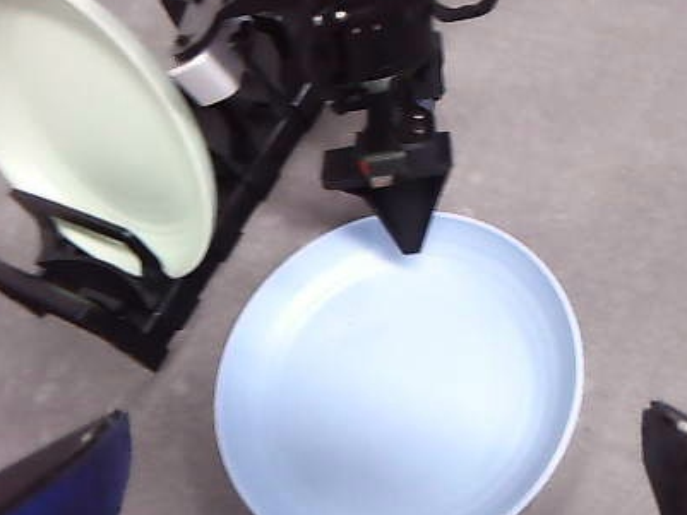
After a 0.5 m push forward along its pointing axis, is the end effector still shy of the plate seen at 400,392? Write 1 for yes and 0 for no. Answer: 0
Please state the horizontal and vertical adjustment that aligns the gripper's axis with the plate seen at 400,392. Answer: right by 0.006 m; down by 0.140 m
